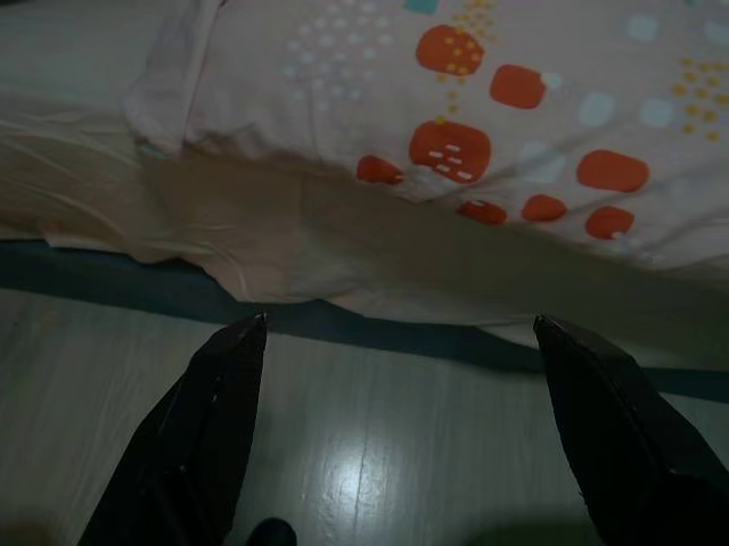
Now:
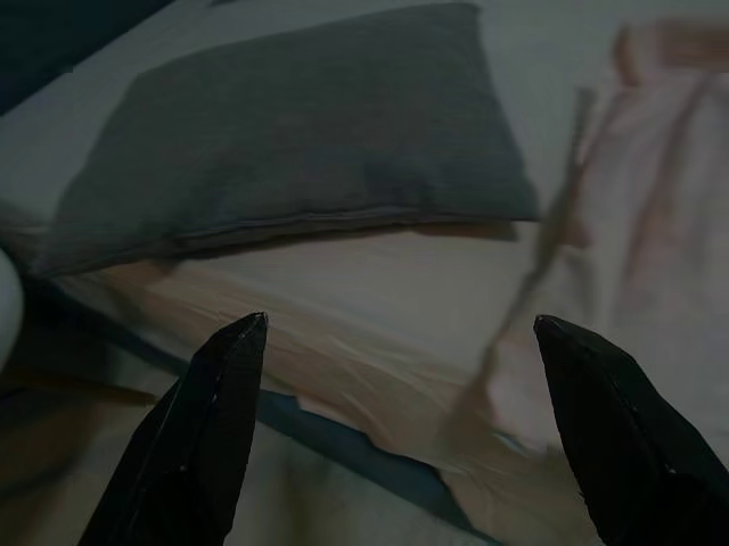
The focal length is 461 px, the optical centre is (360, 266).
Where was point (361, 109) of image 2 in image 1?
out of view
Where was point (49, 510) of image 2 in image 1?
out of view
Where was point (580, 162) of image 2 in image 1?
out of view
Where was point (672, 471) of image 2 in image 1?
on the gripper
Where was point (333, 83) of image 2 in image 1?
out of view
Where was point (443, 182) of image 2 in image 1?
out of view
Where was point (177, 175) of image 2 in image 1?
out of view
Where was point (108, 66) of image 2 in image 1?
out of view
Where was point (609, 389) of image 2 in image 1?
on the gripper
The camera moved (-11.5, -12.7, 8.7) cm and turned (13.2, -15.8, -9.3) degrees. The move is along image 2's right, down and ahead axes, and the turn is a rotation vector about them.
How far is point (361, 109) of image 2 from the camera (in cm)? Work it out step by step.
In image 1: out of view, so can't triangulate
Estimated depth ≈ 38.2 cm
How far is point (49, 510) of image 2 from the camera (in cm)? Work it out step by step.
In image 1: out of view, so can't triangulate
Estimated depth ≈ 79.2 cm
